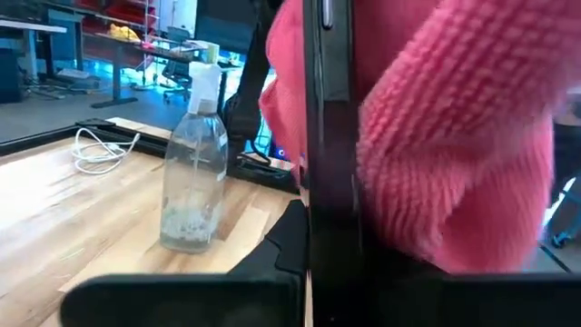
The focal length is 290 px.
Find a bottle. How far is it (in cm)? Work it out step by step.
Location: (196, 154)
Opposite edges: (187, 251), (206, 63)
Size in the image = √((206 - 187)² + (251 - 63)²) = 189 px
True size ≈ 25.1 cm
Distance = focal length × true size / size in the image = 290 × 25.1 / 189 = 38.5 cm
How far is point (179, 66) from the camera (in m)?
3.871
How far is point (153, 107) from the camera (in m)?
3.688
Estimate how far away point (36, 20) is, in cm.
341.8
